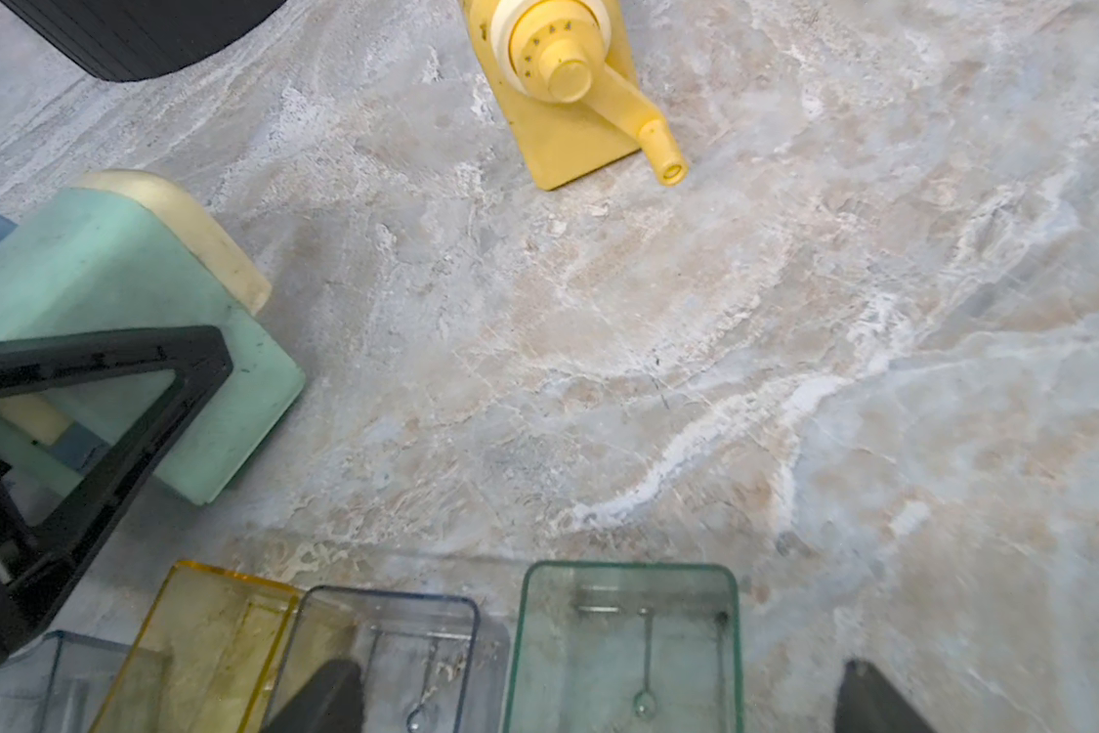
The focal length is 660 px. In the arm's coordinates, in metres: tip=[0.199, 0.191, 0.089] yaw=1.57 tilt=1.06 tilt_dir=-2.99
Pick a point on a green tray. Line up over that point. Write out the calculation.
Green tray: pixel (626, 708)
Going straight down, the gripper lands at: (696, 728)
Offset right in the image ≈ -0.018 m
Offset up in the image ≈ 0.005 m
Image right, in the arm's axes = (cos(yaw), sin(yaw)) = (cos(1.57), sin(1.57)) = (0.001, 1.000)
Image up, in the arm's axes = (-sin(yaw), cos(yaw)) = (-1.000, 0.001)
Move = offset right × image right + offset up × image up = -0.018 × (0.001, 1.000) + 0.005 × (-1.000, 0.001) = (-0.005, -0.018) m
New position = tip + move = (0.199, 0.191) + (-0.005, -0.018) = (0.194, 0.173) m
Distance to move = √((-0.005)² + (-0.018)²) = 0.019 m
Lined up before moving (within 0.02 m)? 0.019 < 0.02, so yes
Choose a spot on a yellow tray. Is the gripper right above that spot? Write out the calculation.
Yellow tray: pixel (173, 699)
Going straight down, the gripper lands at: (696, 728)
Offset right in the image ≈ -0.152 m
Offset up in the image ≈ 0.008 m
Image right, in the arm's axes = (cos(yaw), sin(yaw)) = (cos(1.57), sin(1.57)) = (0.001, 1.000)
Image up, in the arm's axes = (-sin(yaw), cos(yaw)) = (-1.000, 0.001)
Move = offset right × image right + offset up × image up = -0.152 × (0.001, 1.000) + 0.008 × (-1.000, 0.001) = (-0.008, -0.152) m
New position = tip + move = (0.199, 0.191) + (-0.008, -0.152) = (0.191, 0.039) m
Distance to move = √((-0.008)² + (-0.152)²) = 0.152 m
Lined up (within 0.02 m)? 0.152 ≥ 0.02, so no
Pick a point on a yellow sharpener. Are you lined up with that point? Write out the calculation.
Yellow sharpener: pixel (554, 29)
Going straight down, the gripper lands at: (696, 728)
Offset right in the image ≈ -0.018 m
Offset up in the image ≈ 0.156 m
Image right, in the arm's axes = (cos(yaw), sin(yaw)) = (cos(1.57), sin(1.57)) = (0.001, 1.000)
Image up, in the arm's axes = (-sin(yaw), cos(yaw)) = (-1.000, 0.001)
Move = offset right × image right + offset up × image up = -0.018 × (0.001, 1.000) + 0.156 × (-1.000, 0.001) = (-0.156, -0.018) m
New position = tip + move = (0.199, 0.191) + (-0.156, -0.018) = (0.043, 0.173) m
Distance to move = √((-0.156)² + (-0.018)²) = 0.157 m
Lined up (within 0.02 m)? 0.157 ≥ 0.02, so no
